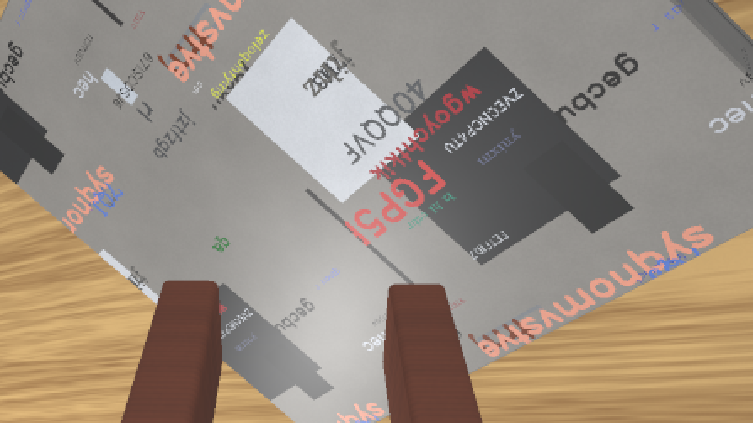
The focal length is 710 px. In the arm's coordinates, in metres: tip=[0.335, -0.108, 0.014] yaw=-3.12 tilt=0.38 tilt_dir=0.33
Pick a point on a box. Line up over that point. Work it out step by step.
Box: at (371, 74)
Going straight down, the gripper lands at: (427, 92)
Offset right in the image ≈ -0.016 m
Offset up in the image ≈ 0.002 m
Image right, in the arm's axes = (cos(yaw), sin(yaw)) = (cos(-3.12), sin(-3.12)) = (-1.000, -0.022)
Image up, in the arm's axes = (-sin(yaw), cos(yaw)) = (0.022, -1.000)
Move = offset right · image right + offset up · image up = -0.016 · (-1.000, -0.022) + 0.002 · (0.022, -1.000) = (0.016, -0.002) m
Goal = tip + move = (0.335, -0.108) + (0.016, -0.002) = (0.351, -0.110) m
Length of the move = √(0.016² + (-0.002)²) = 0.016 m
Lined up already (within 0.02 m)? 0.016 < 0.02, so yes
